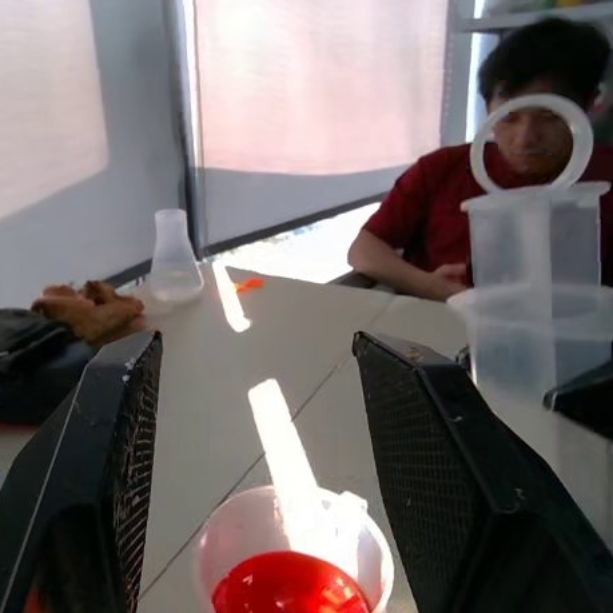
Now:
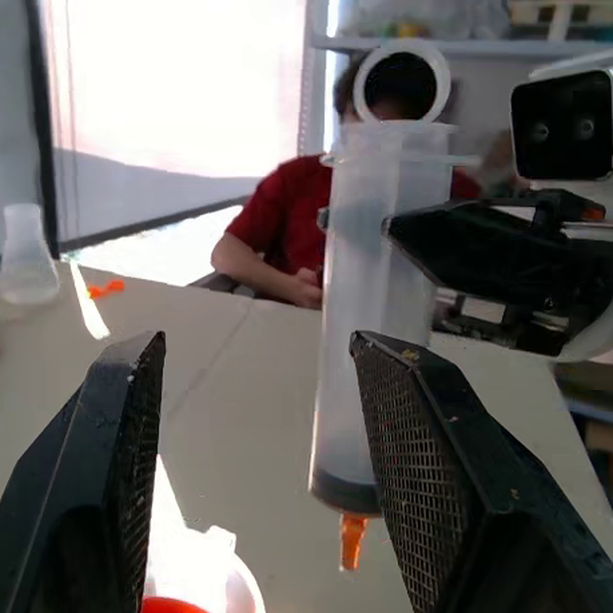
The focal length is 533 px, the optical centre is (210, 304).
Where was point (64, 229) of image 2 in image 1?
[207, 233]
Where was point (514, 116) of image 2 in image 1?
out of view
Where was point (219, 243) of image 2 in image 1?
[356, 241]
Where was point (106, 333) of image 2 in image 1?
[246, 326]
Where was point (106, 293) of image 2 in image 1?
[244, 290]
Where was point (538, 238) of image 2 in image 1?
moved
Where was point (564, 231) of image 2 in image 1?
out of view
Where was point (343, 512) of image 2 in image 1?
hidden
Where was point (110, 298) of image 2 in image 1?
[248, 295]
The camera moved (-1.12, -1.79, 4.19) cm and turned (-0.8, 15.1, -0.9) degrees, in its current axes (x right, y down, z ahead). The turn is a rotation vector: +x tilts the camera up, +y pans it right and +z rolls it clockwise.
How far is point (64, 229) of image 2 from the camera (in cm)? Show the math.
Same point in image 1: (207, 233)
Lens distortion: small
Corrected for the turn = (207, 233) rotated by (0.8, -15.1, 0.9) degrees = (64, 221)
Parallax in y = 221 - 229 = -8 px, too small to triangulate
Estimated depth ≈ 124.2 cm
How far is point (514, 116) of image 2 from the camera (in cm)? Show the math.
Same point in image 1: out of view, so can't triangulate
Estimated depth ≈ 22.3 cm
